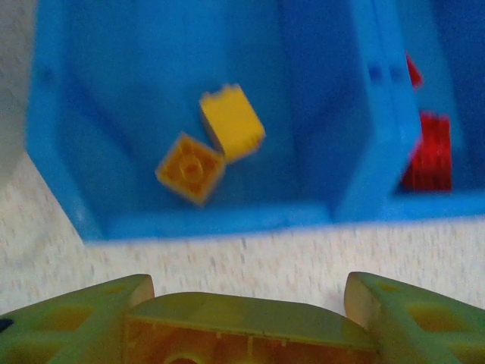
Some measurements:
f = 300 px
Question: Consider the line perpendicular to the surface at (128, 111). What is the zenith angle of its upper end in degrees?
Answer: 85 degrees

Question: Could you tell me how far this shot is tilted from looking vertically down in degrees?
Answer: 13 degrees

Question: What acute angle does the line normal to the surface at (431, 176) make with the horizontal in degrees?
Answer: 86 degrees

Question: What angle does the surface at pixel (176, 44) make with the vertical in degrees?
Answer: 90 degrees

